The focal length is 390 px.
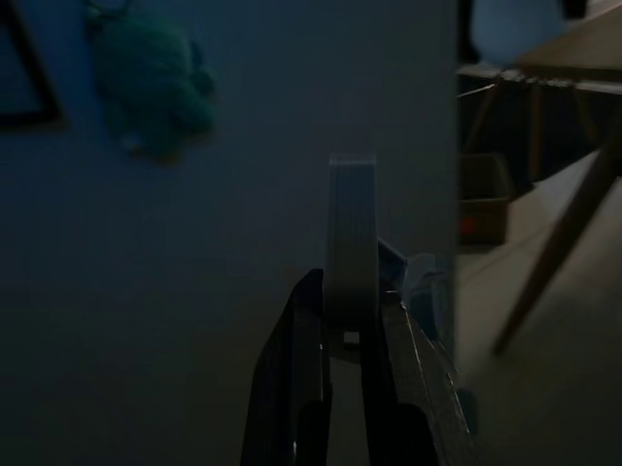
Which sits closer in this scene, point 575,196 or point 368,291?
point 368,291

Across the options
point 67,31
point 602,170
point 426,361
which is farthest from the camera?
point 602,170

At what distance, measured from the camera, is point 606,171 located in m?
0.641

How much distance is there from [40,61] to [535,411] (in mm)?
1027

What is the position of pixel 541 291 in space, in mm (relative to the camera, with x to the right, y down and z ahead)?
(481, 121, 804)

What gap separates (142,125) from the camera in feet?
0.904

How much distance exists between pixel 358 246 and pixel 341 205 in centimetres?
1.1

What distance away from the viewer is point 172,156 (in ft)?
1.047

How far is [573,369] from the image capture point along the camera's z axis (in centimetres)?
88.9

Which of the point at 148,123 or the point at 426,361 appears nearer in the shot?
the point at 426,361

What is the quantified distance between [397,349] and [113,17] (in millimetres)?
282

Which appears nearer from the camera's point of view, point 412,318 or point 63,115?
point 412,318

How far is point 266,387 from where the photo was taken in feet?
0.229

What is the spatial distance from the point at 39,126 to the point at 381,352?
0.962 ft

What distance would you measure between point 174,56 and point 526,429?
3.144 ft

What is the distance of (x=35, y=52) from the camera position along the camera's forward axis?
24.7 cm

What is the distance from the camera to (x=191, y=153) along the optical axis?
32.5 cm

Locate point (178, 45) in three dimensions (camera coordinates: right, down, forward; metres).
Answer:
(-0.090, -0.129, 0.263)

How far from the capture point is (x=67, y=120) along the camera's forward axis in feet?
0.896

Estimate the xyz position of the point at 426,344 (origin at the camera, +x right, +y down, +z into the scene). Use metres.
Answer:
(0.023, 0.022, 0.077)

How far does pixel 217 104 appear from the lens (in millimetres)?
319

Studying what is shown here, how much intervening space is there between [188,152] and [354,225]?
27.2cm

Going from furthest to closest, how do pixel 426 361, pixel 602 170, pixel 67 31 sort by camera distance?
pixel 602 170 > pixel 67 31 > pixel 426 361
